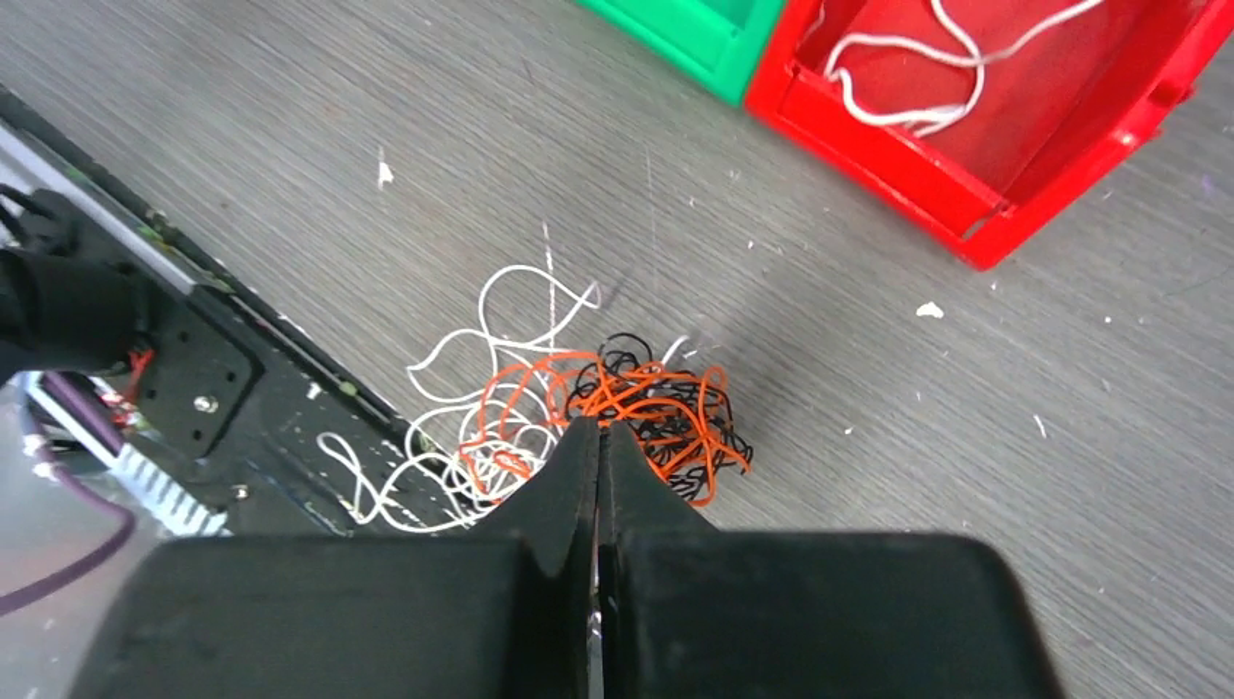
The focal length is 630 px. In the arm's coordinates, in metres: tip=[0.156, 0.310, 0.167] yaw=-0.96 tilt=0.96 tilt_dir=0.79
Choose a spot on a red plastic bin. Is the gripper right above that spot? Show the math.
Red plastic bin: at (1099, 123)
Where the gripper would land: (668, 419)
Gap right in the image ≈ 0.150 m
Gap up in the image ≈ 0.100 m
Image right, in the arm's axes = (cos(yaw), sin(yaw)) = (cos(-0.96), sin(-0.96)) = (0.574, -0.819)
Image up, in the arm's axes = (-sin(yaw), cos(yaw)) = (0.819, 0.574)
Move = gap right × image right + gap up × image up = 0.150 × (0.574, -0.819) + 0.100 × (0.819, 0.574) = (0.168, -0.065) m
Target = tip + move = (0.156, 0.310) + (0.168, -0.065) = (0.324, 0.245) m
Distance to move = √(0.168² + (-0.065)²) = 0.180 m
Lined up (within 0.02 m)? 0.180 ≥ 0.02, so no
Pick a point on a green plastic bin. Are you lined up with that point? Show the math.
Green plastic bin: at (709, 35)
Where the gripper would land: (668, 419)
Gap right in the image ≈ 0.020 m
Gap up in the image ≈ 0.157 m
Image right, in the arm's axes = (cos(yaw), sin(yaw)) = (cos(-0.96), sin(-0.96)) = (0.574, -0.819)
Image up, in the arm's axes = (-sin(yaw), cos(yaw)) = (0.819, 0.574)
Move = gap right × image right + gap up × image up = 0.020 × (0.574, -0.819) + 0.157 × (0.819, 0.574) = (0.140, 0.074) m
Target = tip + move = (0.156, 0.310) + (0.140, 0.074) = (0.296, 0.384) m
Distance to move = √(0.140² + 0.074²) = 0.158 m
Lined up (within 0.02 m)? 0.158 ≥ 0.02, so no
